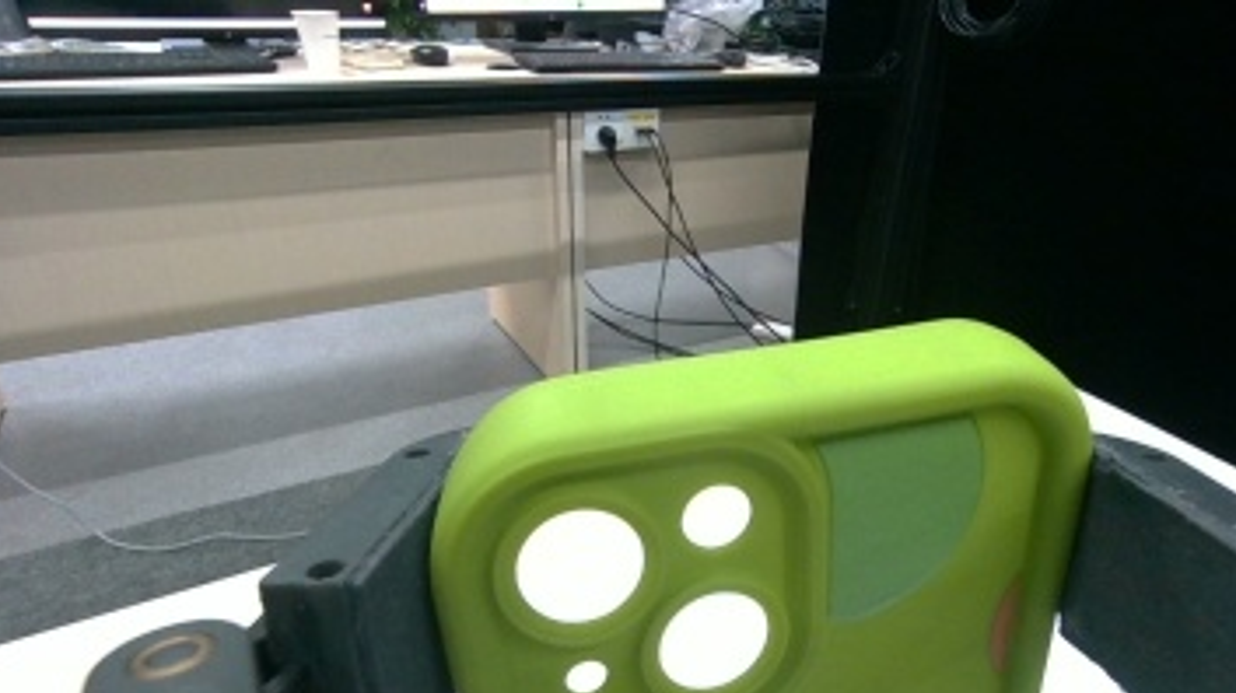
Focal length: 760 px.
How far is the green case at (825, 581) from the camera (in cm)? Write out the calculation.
Physical size: about 7.2 cm
Edge pixels: (435, 581), (1059, 581)
Size in pixels = 1059 - 435 = 624 px
Distance from the camera = focal length * physical size / size in pixels = 760 * 7.2 / 624 = 8.8 cm
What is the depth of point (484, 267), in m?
1.623
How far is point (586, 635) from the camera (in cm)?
8.1
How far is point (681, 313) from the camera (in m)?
2.239
